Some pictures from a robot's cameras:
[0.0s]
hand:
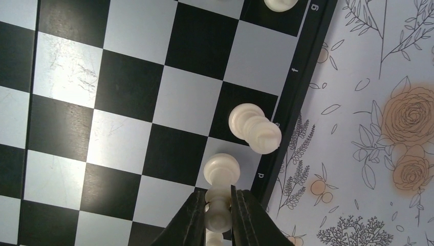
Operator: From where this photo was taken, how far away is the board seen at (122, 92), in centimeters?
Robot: 11.6
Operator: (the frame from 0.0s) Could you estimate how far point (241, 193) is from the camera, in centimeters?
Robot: 8.8
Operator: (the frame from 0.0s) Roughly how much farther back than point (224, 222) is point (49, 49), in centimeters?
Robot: 2.2
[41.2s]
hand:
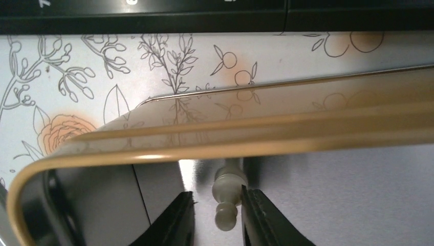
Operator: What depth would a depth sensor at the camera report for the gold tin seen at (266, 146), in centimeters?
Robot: 3.7
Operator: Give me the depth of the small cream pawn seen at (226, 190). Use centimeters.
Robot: 9.4
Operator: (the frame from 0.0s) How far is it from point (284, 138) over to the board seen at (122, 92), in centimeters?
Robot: 9.2
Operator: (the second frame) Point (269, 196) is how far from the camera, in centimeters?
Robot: 10.3
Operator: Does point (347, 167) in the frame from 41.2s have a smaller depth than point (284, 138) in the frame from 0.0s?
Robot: Yes
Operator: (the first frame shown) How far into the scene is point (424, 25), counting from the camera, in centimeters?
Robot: 13.2
